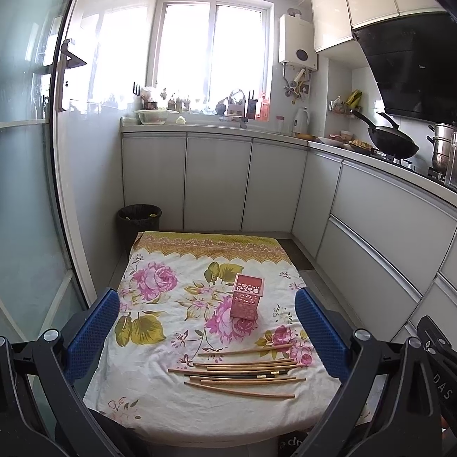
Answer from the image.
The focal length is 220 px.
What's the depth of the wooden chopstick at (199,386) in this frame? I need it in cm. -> about 36.6 centimetres
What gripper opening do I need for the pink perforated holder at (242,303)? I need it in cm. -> about 6.9 centimetres
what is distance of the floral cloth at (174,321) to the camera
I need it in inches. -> about 21.0 inches
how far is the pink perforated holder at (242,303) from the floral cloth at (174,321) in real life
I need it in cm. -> about 18.6 centimetres
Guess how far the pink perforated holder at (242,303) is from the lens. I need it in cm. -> about 53.5 centimetres
